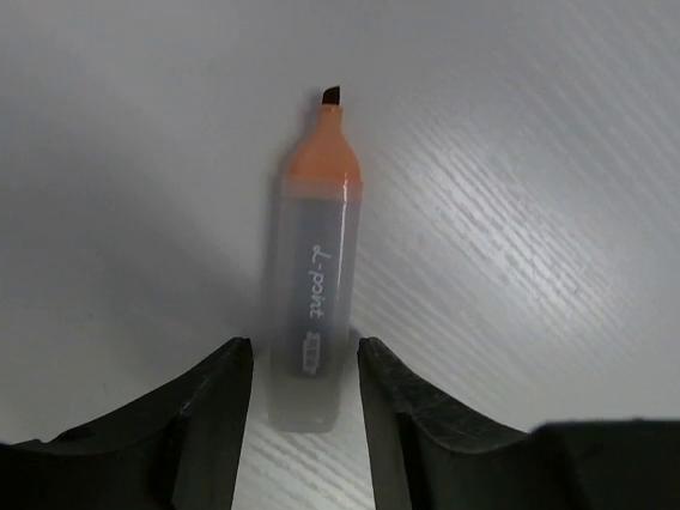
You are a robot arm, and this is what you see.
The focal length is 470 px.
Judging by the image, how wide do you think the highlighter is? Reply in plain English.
Probably around 0.023 meters.
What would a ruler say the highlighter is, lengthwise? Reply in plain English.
0.104 meters or so.
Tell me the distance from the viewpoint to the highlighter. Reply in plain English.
Depth: 0.136 meters.
